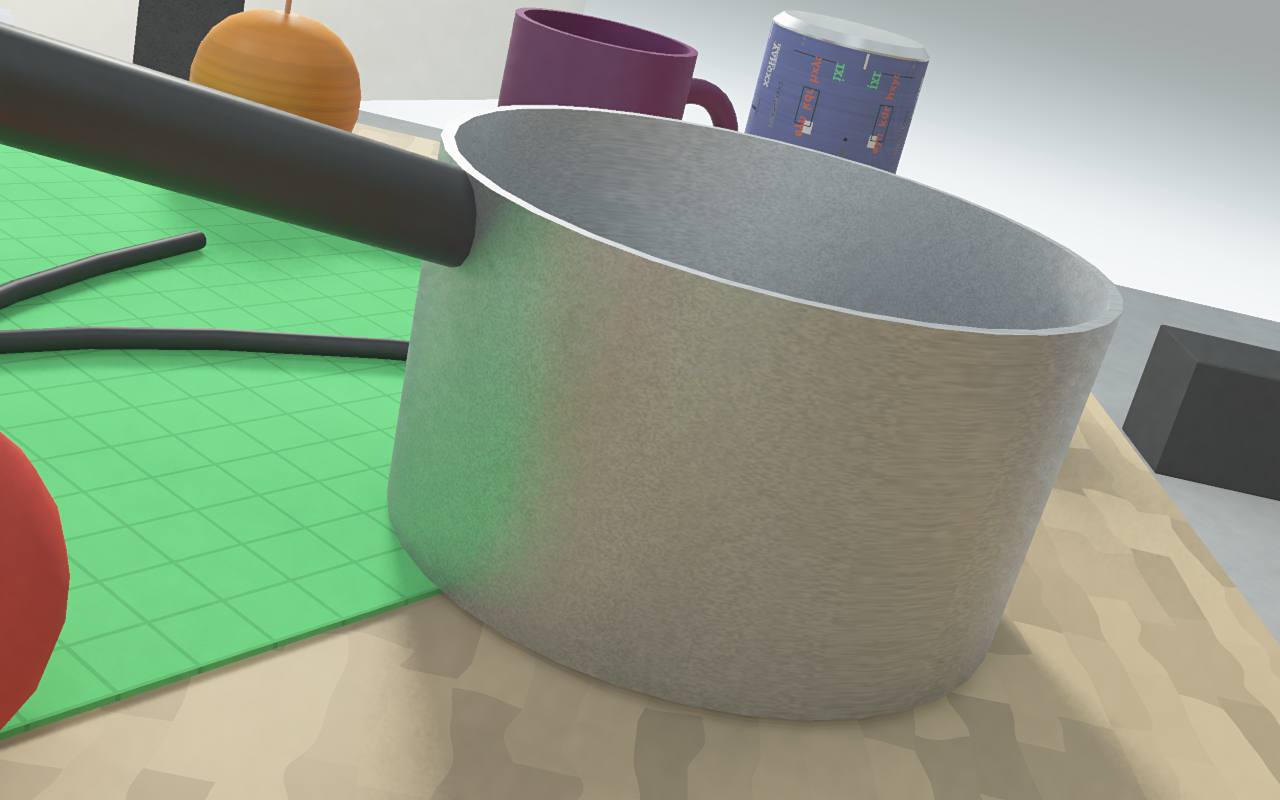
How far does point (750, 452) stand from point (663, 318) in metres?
0.03

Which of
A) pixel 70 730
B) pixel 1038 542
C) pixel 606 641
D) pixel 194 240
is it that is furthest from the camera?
pixel 194 240

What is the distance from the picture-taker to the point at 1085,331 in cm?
31.9

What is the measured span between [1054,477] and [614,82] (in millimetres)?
232

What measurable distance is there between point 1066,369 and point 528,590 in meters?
0.13

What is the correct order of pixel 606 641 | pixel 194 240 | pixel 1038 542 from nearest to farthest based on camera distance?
pixel 606 641, pixel 1038 542, pixel 194 240

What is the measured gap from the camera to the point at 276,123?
0.30 metres

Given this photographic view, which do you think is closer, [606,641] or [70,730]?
[70,730]

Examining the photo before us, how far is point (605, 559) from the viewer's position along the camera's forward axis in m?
0.32

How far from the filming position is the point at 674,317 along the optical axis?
295 mm

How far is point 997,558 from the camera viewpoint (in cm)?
34.0

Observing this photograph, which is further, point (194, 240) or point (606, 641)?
point (194, 240)

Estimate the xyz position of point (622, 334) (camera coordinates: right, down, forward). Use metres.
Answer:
(-0.004, -0.013, 0.300)

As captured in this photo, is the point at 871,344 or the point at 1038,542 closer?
the point at 871,344

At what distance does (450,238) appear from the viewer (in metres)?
0.32

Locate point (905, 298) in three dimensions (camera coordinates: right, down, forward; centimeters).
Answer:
(7.9, -3.0, 44.2)

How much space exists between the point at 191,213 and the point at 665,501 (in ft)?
1.06

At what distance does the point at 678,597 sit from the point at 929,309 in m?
0.16

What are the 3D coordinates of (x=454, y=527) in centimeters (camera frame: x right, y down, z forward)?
(-4.2, 2.9, 34.0)

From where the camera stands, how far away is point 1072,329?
31.8cm

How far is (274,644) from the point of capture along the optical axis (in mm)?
311

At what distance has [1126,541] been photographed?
47.7cm

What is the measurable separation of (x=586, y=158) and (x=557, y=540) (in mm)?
148
